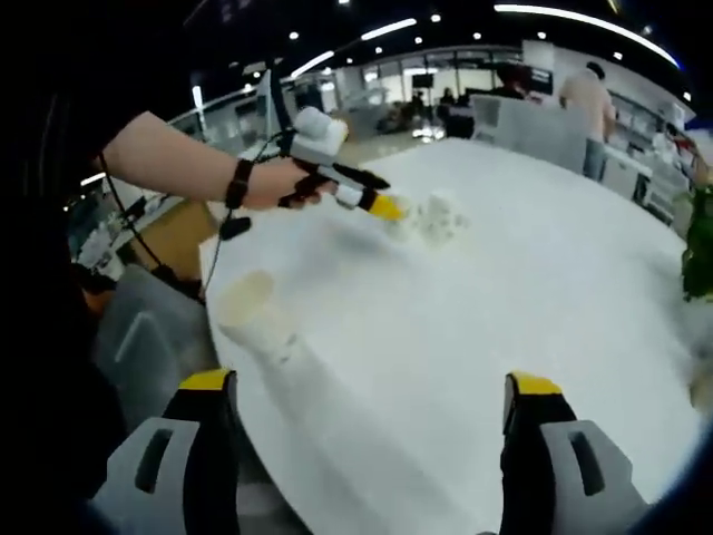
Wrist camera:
What's the distance from my viewpoint to the upright paper cup seen at <254, 310> (centimetres)? Return JSON. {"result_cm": 19}
So how far away from us is the spot at pixel <495, 185> in this picture (centimetres)? Return JSON. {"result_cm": 54}
Estimate the depth separation of the spot at pixel <193, 207> relative to the spot at pixel <450, 271>. Report lengths in centimetres. Return JSON. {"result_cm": 112}
What distance is the spot at pixel <404, 431> from the camera at (centimetres)? Return JSON. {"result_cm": 18}
